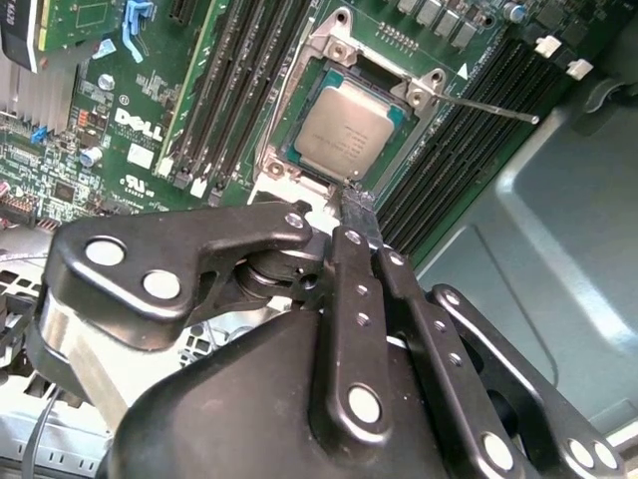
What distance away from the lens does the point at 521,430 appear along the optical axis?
93mm

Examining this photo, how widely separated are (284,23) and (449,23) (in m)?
0.076

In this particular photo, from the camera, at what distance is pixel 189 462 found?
0.050m

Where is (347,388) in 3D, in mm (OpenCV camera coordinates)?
(5, 25, 64)

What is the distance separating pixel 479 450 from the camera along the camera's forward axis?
6.5 centimetres

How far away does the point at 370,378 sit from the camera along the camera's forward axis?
0.068 meters

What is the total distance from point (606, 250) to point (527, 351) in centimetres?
5.1

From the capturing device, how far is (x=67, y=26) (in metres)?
0.135

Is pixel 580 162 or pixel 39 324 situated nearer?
pixel 39 324

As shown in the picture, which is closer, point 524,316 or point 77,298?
point 77,298

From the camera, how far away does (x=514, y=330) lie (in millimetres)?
173

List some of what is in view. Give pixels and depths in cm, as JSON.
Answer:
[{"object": "flat square chip", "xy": [345, 141], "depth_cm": 20.9}]

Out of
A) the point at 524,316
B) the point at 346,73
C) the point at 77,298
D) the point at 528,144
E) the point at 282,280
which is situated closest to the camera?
the point at 77,298

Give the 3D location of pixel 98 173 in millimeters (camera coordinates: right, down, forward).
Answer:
(-130, -38, 231)

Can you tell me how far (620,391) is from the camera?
126 mm

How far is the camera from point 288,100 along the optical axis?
206mm

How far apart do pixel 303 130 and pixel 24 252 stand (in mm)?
228
